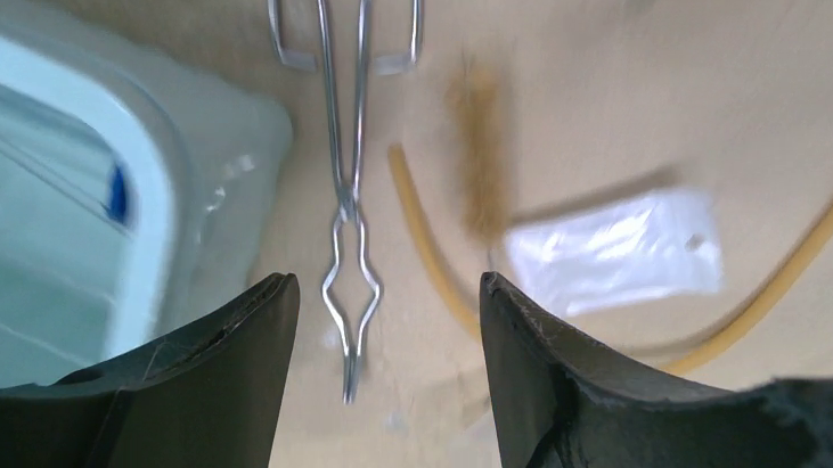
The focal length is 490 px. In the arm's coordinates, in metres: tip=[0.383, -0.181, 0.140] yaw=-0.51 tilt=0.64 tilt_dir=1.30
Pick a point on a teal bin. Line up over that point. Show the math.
Teal bin: at (156, 190)
Spot straight below the gripper: (433, 201)
Gap right in the image ≈ -0.051 m
Gap up in the image ≈ 0.032 m
Image right, in the arm's axes = (cos(yaw), sin(yaw)) = (cos(-0.51), sin(-0.51)) = (0.873, -0.488)
Image up, in the arm's axes = (-sin(yaw), cos(yaw)) = (0.488, 0.873)
Move = gap right * image right + gap up * image up = -0.051 * (0.873, -0.488) + 0.032 * (0.488, 0.873) = (-0.029, 0.053) m
New position = tip + move = (0.383, -0.181) + (-0.029, 0.053) = (0.354, -0.128) m
Length of the move = sqrt((-0.029)^2 + 0.053^2) = 0.060 m
Lined up before moving (within 0.02 m)? 0.060 >= 0.02, so no
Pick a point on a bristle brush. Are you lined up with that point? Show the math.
Bristle brush: at (479, 162)
Spot straight below the gripper: (433, 201)
Gap right in the image ≈ 0.023 m
Gap up in the image ≈ 0.022 m
Image right, in the arm's axes = (cos(yaw), sin(yaw)) = (cos(-0.51), sin(-0.51)) = (0.873, -0.488)
Image up, in the arm's axes = (-sin(yaw), cos(yaw)) = (0.488, 0.873)
Move = gap right * image right + gap up * image up = 0.023 * (0.873, -0.488) + 0.022 * (0.488, 0.873) = (0.031, 0.008) m
New position = tip + move = (0.383, -0.181) + (0.031, 0.008) = (0.414, -0.173) m
Length of the move = sqrt(0.031^2 + 0.008^2) = 0.032 m
Lined up (within 0.02 m)? 0.032 >= 0.02, so no
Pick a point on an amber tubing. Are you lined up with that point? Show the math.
Amber tubing: at (424, 247)
Spot straight below the gripper: (433, 201)
Gap right in the image ≈ -0.005 m
Gap up in the image ≈ -0.027 m
Image right, in the arm's axes = (cos(yaw), sin(yaw)) = (cos(-0.51), sin(-0.51)) = (0.873, -0.488)
Image up, in the arm's axes = (-sin(yaw), cos(yaw)) = (0.488, 0.873)
Move = gap right * image right + gap up * image up = -0.005 * (0.873, -0.488) + (-0.027) * (0.488, 0.873) = (-0.018, -0.021) m
New position = tip + move = (0.383, -0.181) + (-0.018, -0.021) = (0.365, -0.202) m
Length of the move = sqrt((-0.018)^2 + (-0.021)^2) = 0.028 m
Lined up (within 0.02 m)? 0.028 >= 0.02, so no
